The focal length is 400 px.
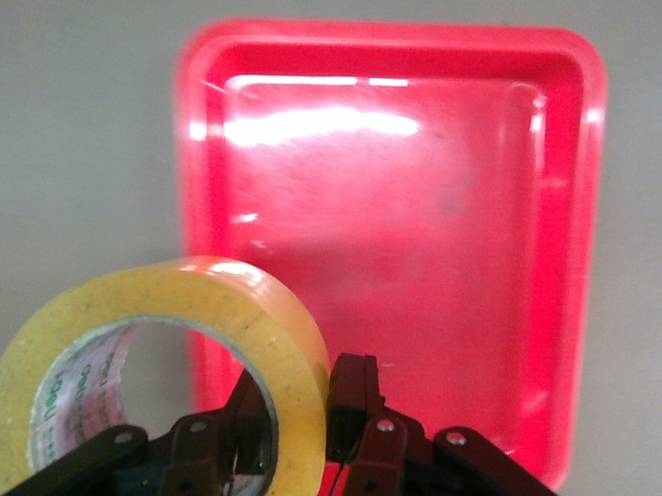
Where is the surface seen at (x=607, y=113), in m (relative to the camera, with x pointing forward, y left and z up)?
(0.273, -0.189, 0.094)

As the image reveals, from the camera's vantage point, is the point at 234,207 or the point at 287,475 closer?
the point at 287,475

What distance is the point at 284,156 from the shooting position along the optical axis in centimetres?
26.0

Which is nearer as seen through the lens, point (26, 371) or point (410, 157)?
point (26, 371)

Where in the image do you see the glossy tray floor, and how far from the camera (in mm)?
(414, 207), 271 mm

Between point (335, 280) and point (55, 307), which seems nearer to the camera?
point (55, 307)

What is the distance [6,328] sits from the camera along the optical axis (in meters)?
0.266

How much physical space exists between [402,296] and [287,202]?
103 millimetres

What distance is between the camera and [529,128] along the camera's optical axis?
269mm

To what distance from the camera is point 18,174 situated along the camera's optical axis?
252 mm

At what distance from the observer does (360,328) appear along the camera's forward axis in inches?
11.05

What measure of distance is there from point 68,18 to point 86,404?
230mm

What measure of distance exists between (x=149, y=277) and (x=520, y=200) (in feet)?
0.802

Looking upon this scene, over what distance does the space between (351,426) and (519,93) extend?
0.805 feet

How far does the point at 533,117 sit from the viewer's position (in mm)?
268

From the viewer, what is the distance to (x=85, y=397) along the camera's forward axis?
0.146 metres

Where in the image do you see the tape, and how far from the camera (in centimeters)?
(155,351), 27.6 centimeters

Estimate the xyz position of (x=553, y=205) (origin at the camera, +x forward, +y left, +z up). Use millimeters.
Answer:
(267, -148, 30)

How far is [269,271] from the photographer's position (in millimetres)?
270
